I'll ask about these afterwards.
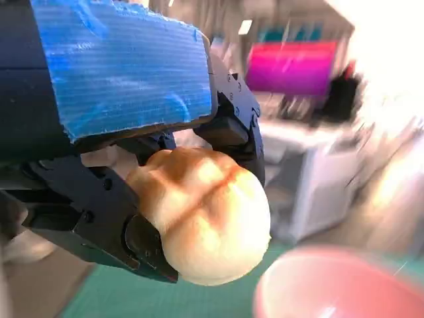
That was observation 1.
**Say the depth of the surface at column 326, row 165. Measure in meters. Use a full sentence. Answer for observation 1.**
The surface at column 326, row 165 is at a depth of 1.364 m.

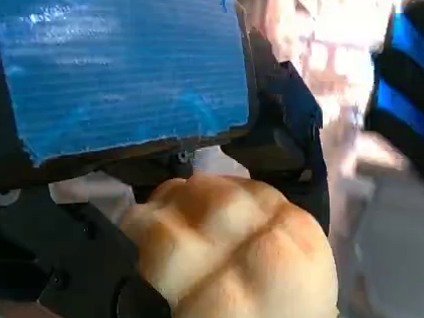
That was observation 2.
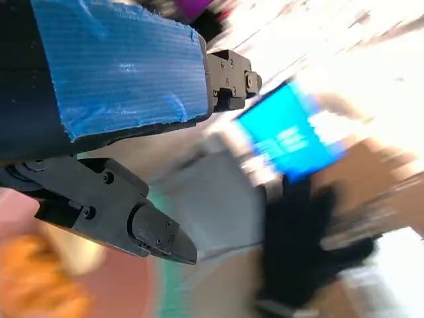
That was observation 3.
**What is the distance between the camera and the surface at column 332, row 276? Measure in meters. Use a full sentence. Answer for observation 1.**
The surface at column 332, row 276 has a depth from the camera of 0.296 m.

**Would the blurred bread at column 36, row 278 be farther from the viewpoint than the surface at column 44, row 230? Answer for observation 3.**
No

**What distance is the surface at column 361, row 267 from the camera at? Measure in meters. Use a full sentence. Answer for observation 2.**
From where the picture was taken, the surface at column 361, row 267 is about 1.040 m away.

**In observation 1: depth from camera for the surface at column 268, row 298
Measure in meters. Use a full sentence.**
Measured from the camera, the surface at column 268, row 298 is 0.267 m away.

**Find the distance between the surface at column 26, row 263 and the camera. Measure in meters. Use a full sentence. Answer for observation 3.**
The surface at column 26, row 263 sits 0.231 m from the camera.

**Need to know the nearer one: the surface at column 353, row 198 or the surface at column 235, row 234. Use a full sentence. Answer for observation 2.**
Of the two, the surface at column 353, row 198 and the surface at column 235, row 234, the one nearest the camera is the surface at column 235, row 234.

